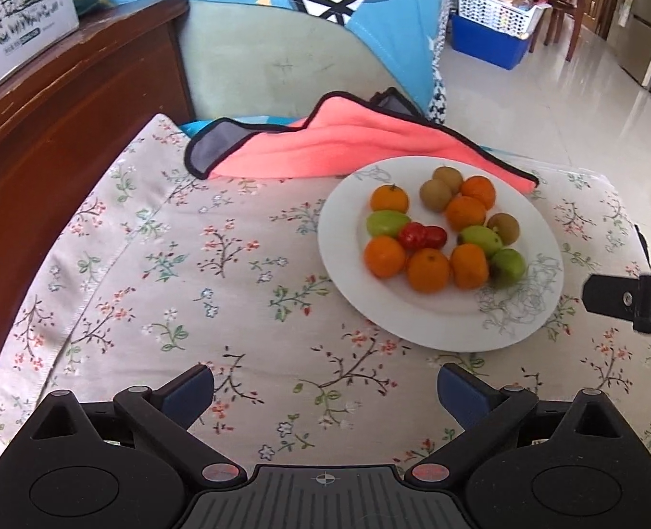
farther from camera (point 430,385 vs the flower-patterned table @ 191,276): the flower-patterned table @ 191,276
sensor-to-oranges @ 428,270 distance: 24 cm
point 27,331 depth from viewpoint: 21 cm
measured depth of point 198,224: 31 cm
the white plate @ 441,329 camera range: 23 cm
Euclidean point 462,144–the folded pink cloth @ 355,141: 11 cm
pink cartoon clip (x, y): no pink cartoon clip in view
